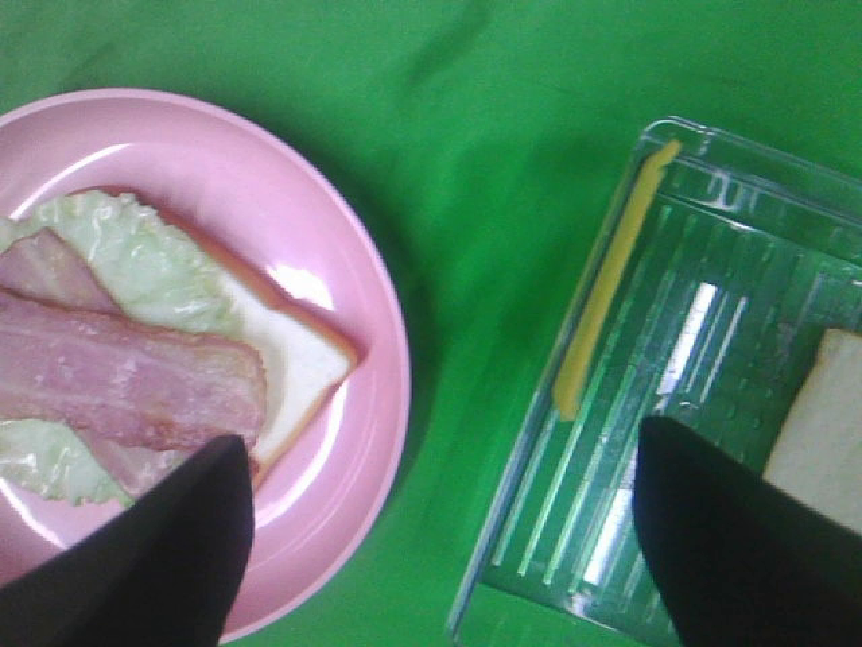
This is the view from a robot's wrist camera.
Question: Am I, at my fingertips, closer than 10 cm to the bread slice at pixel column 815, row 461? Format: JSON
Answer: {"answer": false}

